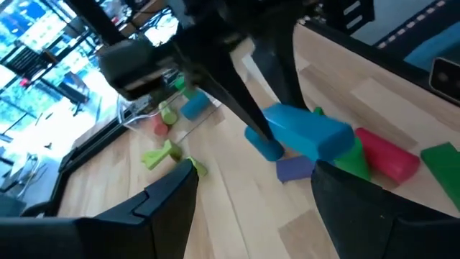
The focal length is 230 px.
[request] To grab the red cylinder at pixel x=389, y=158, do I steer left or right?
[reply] The answer is right.
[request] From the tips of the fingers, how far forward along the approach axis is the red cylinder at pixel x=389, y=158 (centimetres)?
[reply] About 10.3cm.
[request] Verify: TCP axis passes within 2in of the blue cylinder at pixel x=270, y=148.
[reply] No.
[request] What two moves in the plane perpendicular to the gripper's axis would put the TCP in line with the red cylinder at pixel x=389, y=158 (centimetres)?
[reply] Go 13.9cm right and 4.4cm down.
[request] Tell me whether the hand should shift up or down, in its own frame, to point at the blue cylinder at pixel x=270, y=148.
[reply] Move the gripper down.
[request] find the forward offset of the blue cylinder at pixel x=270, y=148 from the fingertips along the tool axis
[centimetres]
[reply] 17.9cm forward.
